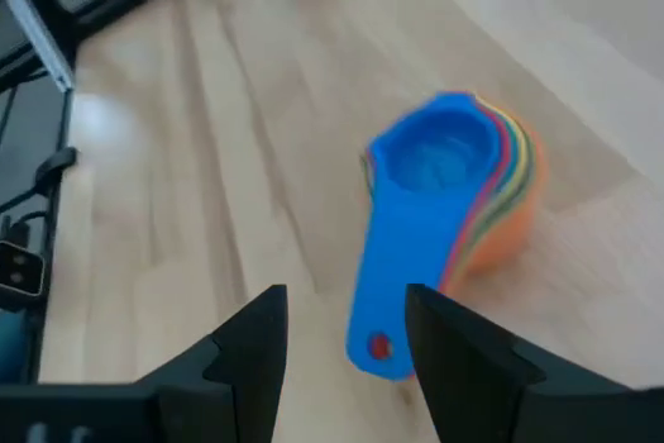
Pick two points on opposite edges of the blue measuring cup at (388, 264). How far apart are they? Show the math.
Real span ≈ 13.2 cm
Edge pixels: (349, 359), (459, 94)
Span in pixels = √((459 - 349)² + (359 - 94)²) = 287 px
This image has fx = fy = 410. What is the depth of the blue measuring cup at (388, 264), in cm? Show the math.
Distance from the camera = focal length × real span / span in pixels = 410 × 13.2 / 287 = 18.9 cm
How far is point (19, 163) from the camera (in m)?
2.232
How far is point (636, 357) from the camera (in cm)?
17.7
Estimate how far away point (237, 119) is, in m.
0.365
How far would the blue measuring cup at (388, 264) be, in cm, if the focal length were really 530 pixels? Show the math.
Distance from the camera = focal length × real span / span in pixels = 530 × 13.2 / 287 = 24.4 cm
